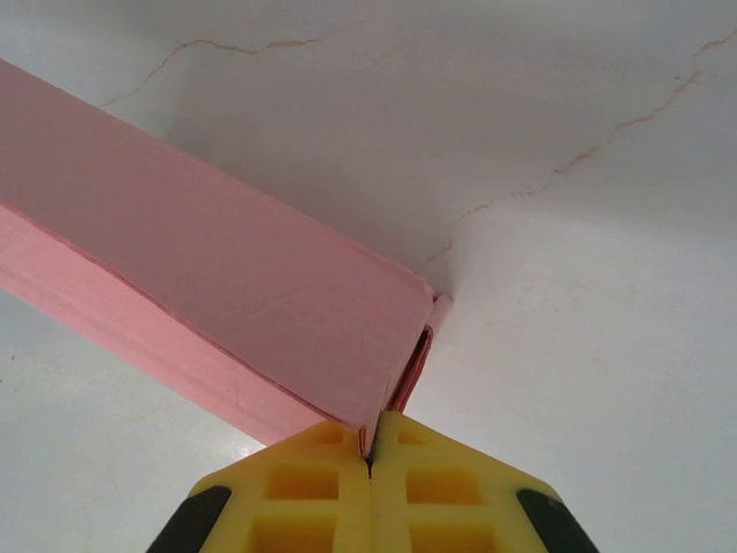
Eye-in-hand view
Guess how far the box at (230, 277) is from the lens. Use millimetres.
It's 97 mm away.

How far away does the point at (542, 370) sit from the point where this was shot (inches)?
It's roughly 7.3 in from the lens.

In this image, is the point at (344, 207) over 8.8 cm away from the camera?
Yes

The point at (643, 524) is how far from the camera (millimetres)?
The depth is 179 mm.

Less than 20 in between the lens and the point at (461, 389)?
Yes

